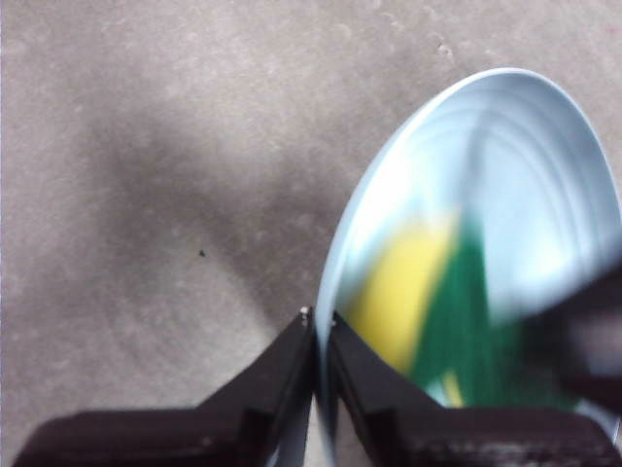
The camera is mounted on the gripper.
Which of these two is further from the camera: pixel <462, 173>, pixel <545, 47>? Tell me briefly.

When pixel <462, 173> and pixel <545, 47> are compared by camera distance, the farther is pixel <545, 47>.

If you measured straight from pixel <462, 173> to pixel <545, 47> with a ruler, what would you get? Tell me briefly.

The direct distance between pixel <462, 173> and pixel <545, 47> works out to 25.8 centimetres.

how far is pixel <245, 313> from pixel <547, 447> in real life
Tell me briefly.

Measured in 3D, the distance from pixel <547, 447> to pixel <245, 313> is 21.7 centimetres.

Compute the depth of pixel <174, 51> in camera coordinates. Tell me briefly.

The range from the camera to pixel <174, 51> is 29.5 centimetres.

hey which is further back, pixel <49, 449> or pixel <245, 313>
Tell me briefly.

Between pixel <245, 313> and pixel <49, 449>, the one that lies farther from the camera is pixel <245, 313>.

